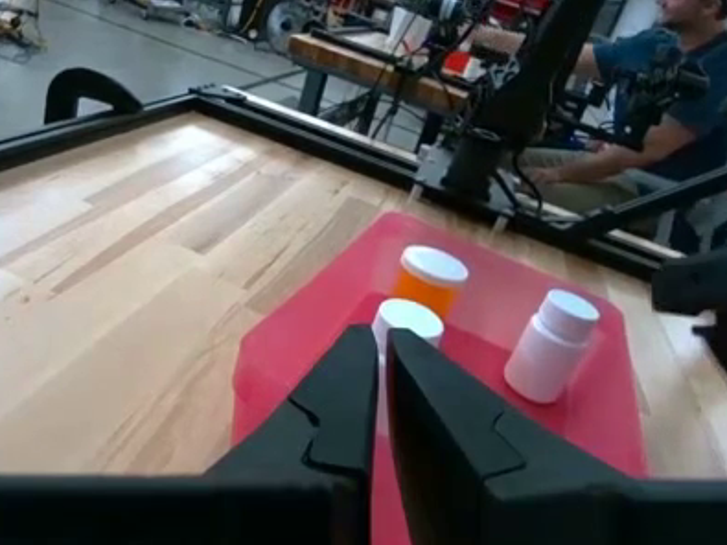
- If I drew a straight line from the spot at pixel column 339, row 405 to the orange bottle located at column 433, row 273, how long would it be?
- Approximately 31.7 cm.
- Compute the depth of the spot at pixel column 10, row 13 in camera coordinates.
- It's 337.7 cm away.
- Can you tell if the orange bottle located at column 433, row 273 is more than 60 cm away from the camera?
- no
